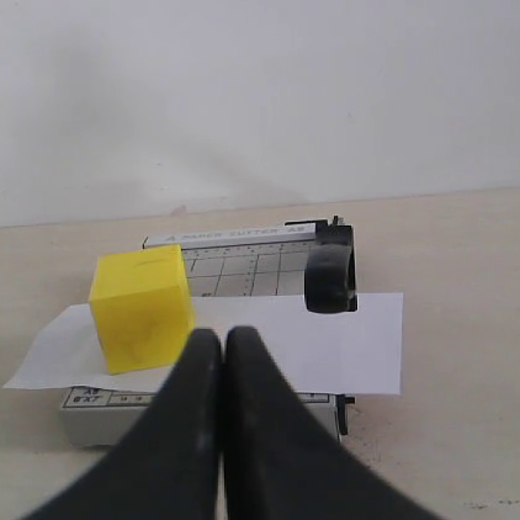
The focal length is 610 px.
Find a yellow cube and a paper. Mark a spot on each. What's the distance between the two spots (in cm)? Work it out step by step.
Yellow cube: at (142, 302), depth ≈ 39.2 cm
Paper: at (335, 354), depth ≈ 39.1 cm
Gap across the image ≈ 12.9 cm
Depth gap = 39.2 - 39.1 = 0.1 cm
Total distance = √(gap across the image² + depth gap²) = √(12.9² + 0.1²) = 12.9 cm
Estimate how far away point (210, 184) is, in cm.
70.8
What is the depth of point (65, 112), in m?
0.70
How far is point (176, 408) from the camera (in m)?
0.09
